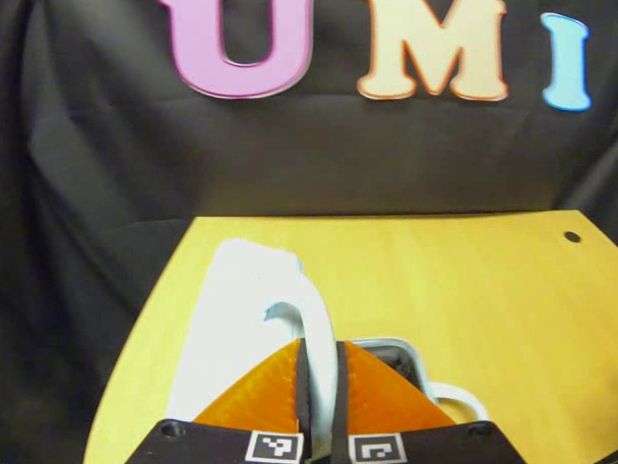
how far is the point at (459, 50) from the point at (198, 88) in real life
Answer:
0.527m
Is the distance from the camera to the point at (198, 88) smaller than the distance from the camera to the point at (441, 395)?
Answer:
no
Can you see whether the point at (459, 50) or the point at (107, 120) is farther from the camera?
Answer:
the point at (107, 120)
